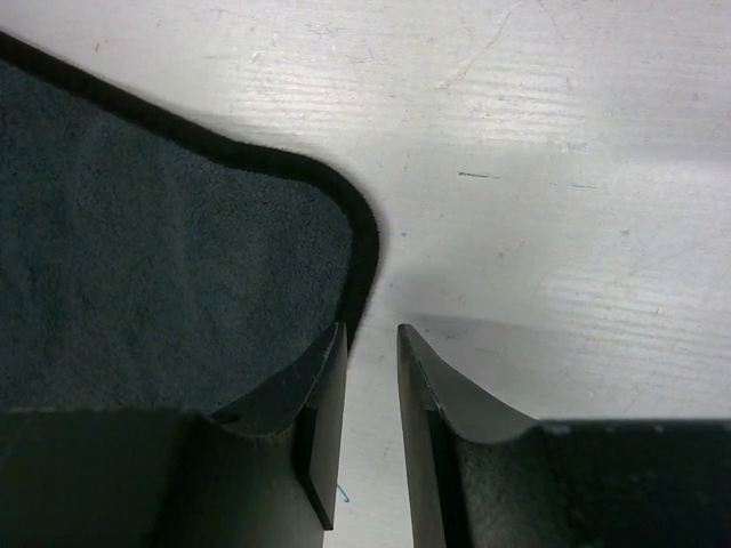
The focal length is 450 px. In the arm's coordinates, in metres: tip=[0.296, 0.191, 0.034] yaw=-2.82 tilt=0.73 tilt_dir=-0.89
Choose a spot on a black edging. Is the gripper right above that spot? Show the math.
Black edging: at (247, 156)
Spot straight below the gripper: (390, 315)
Offset right in the picture ≈ -0.056 m
Offset up in the picture ≈ 0.060 m
Picture right, in the arm's axes = (cos(yaw), sin(yaw)) = (cos(-2.82), sin(-2.82)) = (-0.949, -0.316)
Picture up, in the arm's axes = (-sin(yaw), cos(yaw)) = (0.316, -0.949)
Move = offset right × picture right + offset up × picture up = -0.056 × (-0.949, -0.316) + 0.060 × (0.316, -0.949) = (0.072, -0.039) m
Goal = tip + move = (0.296, 0.191) + (0.072, -0.039) = (0.368, 0.152) m
Length of the move = √(0.072² + (-0.039)²) = 0.082 m
Lined up (within 0.02 m)? 0.082 ≥ 0.02, so no
